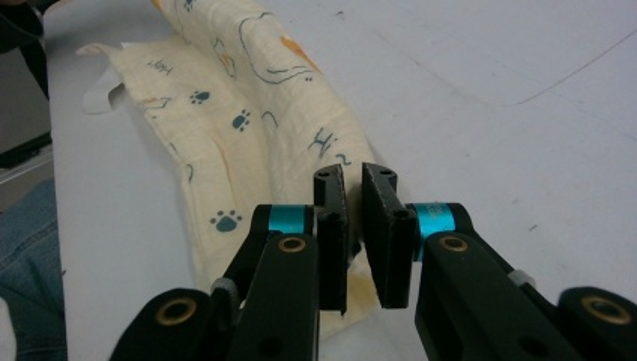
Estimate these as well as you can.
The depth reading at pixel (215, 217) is seven inches.
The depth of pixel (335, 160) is five inches.
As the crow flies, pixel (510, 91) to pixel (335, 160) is five inches.
